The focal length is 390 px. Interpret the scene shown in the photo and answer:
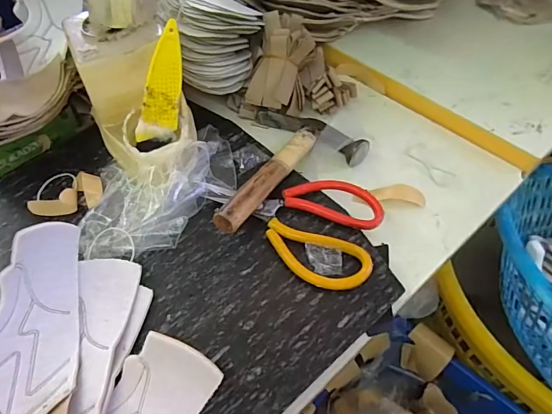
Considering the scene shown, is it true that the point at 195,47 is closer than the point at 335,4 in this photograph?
Yes

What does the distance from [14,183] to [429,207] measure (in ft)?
1.535

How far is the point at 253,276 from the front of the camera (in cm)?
37.0

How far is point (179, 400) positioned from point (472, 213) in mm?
338

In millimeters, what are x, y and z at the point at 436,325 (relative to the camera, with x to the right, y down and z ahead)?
(259, 195, 693)

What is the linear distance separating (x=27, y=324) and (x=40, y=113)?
8.79 inches

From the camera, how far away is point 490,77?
0.528m

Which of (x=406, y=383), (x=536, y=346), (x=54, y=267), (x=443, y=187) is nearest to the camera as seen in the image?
(x=54, y=267)

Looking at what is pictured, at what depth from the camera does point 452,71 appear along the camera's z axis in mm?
534

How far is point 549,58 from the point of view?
1.808ft

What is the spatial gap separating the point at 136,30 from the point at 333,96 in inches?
9.43

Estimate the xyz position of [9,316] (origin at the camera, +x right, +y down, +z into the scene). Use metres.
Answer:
(-0.218, 0.090, 0.295)

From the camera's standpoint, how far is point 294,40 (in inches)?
18.02

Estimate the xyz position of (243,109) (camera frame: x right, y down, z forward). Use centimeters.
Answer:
(-4.5, -13.0, 51.4)

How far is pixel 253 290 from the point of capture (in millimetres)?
361

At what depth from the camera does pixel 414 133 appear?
1.629ft

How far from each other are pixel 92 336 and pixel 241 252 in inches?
6.04

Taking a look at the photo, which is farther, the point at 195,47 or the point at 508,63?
the point at 508,63

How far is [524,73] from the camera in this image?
1.742 ft

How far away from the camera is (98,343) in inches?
12.50

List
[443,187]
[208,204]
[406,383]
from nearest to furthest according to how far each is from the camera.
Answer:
[208,204], [443,187], [406,383]
